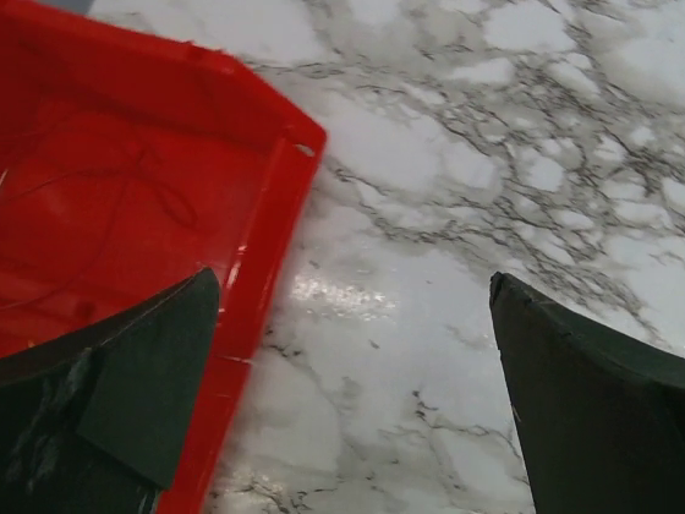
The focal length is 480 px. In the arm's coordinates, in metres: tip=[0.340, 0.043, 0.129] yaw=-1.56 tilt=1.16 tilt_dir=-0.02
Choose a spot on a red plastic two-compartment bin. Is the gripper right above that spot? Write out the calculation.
Red plastic two-compartment bin: at (143, 162)
Spot straight below the gripper: (348, 319)
Gap right in the image: about -0.116 m
Gap up in the image: about 0.086 m
Image right, in the arm's axes = (cos(yaw), sin(yaw)) = (cos(-1.56), sin(-1.56)) = (0.011, -1.000)
Image up, in the arm's axes = (-sin(yaw), cos(yaw)) = (1.000, 0.011)
Move = gap right * image right + gap up * image up = -0.116 * (0.011, -1.000) + 0.086 * (1.000, 0.011) = (0.085, 0.117) m
New position = tip + move = (0.340, 0.043) + (0.085, 0.117) = (0.425, 0.160) m
Length of the move = sqrt(0.085^2 + 0.117^2) = 0.145 m
Lined up (within 0.02 m)? 0.145 >= 0.02, so no
